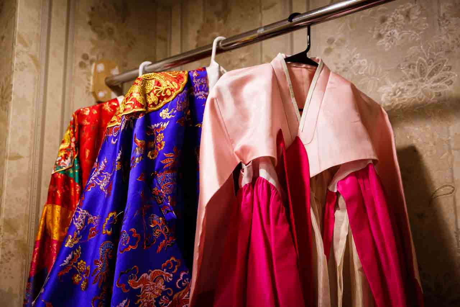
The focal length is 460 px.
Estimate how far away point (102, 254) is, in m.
1.09
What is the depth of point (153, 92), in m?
1.24
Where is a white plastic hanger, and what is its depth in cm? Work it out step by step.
Position in the image: (215, 49)
Edges: (211, 65), (218, 36)
Span in the image = sqrt((218 - 211)**2 + (65 - 36)**2) = 30 px
Real span ~ 8.4 cm
Depth = focal length * real span / span in the image = 460 * 8.4 / 30 = 128.8 cm
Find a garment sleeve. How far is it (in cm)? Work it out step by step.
Position in the image: (212, 200)
Edges: (201, 303), (216, 99)
Span in the image = sqrt((216 - 201)**2 + (303 - 99)**2) = 205 px
Real span ~ 48.6 cm
Depth = focal length * real span / span in the image = 460 * 48.6 / 205 = 109.1 cm
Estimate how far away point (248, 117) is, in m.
1.13
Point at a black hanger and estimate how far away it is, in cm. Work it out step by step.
Position in the image: (302, 54)
Edges: (295, 13), (304, 63)
Span in the image = sqrt((304 - 295)**2 + (63 - 13)**2) = 51 px
Real span ~ 14.0 cm
Depth = focal length * real span / span in the image = 460 * 14.0 / 51 = 126.3 cm
